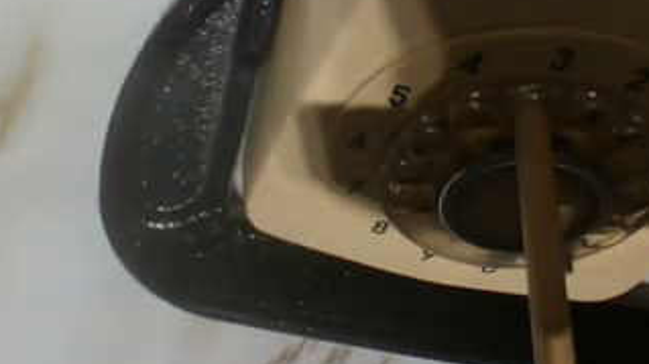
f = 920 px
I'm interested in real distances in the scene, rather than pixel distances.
1. how far the point at 572,41 from the point at 532,129
2.3 centimetres
2. Which sits in front relative to the camera, the point at 237,297 or the point at 304,23?
the point at 304,23
3. Tell me: the point at 271,118 or the point at 572,41, which is nearer the camera?
the point at 572,41
4. Report the point-to-point distance between the point at 477,234 and the point at 237,297.
11.4 centimetres
5. quick q: the point at 532,129 farther from cam than the point at 477,234?
no
6. How far does the camera sit from the point at 300,70?
24.3 centimetres
7. In the actual world, the point at 271,118 is how far from the point at 300,70?
2.7 centimetres
